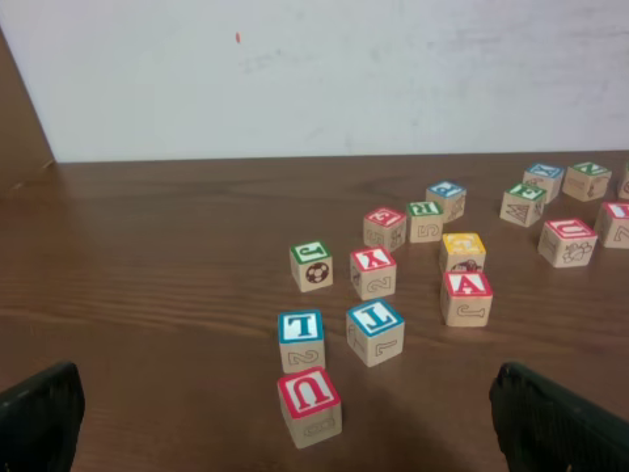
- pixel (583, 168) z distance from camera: 468 mm.
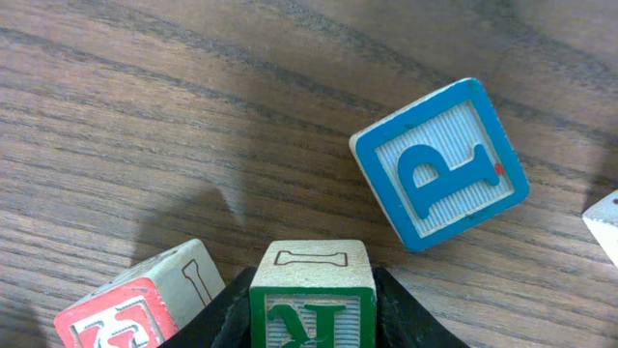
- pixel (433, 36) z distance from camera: 93 mm.
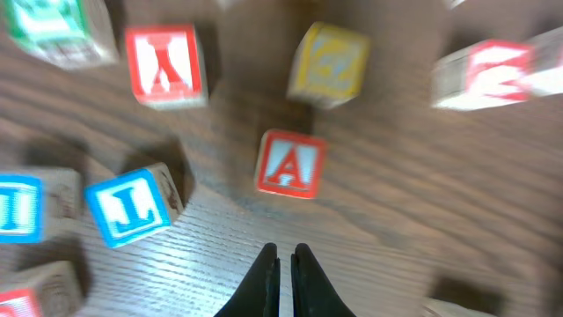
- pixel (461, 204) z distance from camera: 189 mm.
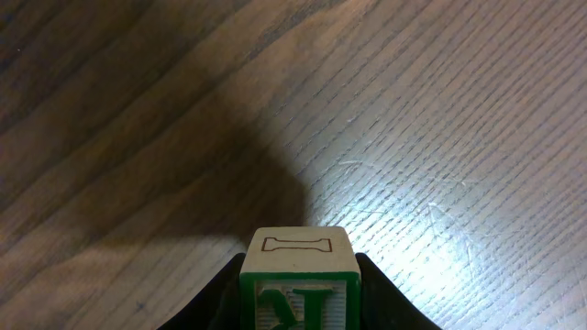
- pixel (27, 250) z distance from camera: 109 mm.
